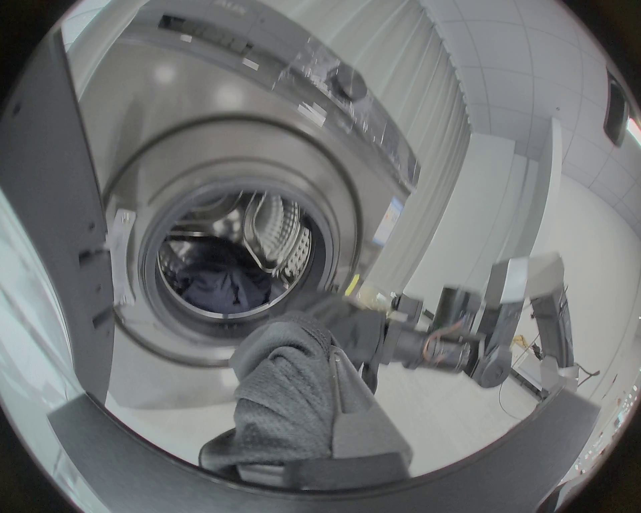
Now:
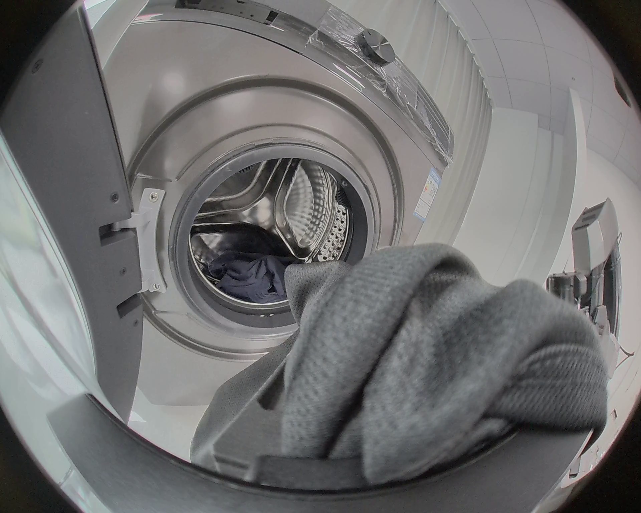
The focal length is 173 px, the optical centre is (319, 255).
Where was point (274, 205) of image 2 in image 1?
[244, 219]
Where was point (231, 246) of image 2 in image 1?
[199, 256]
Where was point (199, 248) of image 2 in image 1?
[167, 256]
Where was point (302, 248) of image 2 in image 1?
[269, 261]
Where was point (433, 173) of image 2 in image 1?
[395, 202]
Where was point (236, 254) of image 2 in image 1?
[204, 265]
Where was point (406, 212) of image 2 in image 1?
[365, 238]
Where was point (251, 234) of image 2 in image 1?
[219, 246]
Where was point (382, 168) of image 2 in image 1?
[343, 199]
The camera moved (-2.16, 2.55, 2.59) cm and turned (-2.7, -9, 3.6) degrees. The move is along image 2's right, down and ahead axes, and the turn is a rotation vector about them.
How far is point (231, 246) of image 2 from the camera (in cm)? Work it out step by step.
Same point in image 1: (199, 256)
Lens distortion: too large to triangulate
Depth by eye ≈ 47.3 cm
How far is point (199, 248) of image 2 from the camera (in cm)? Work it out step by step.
Same point in image 1: (167, 256)
Lens distortion: too large to triangulate
Depth by eye ≈ 43.3 cm
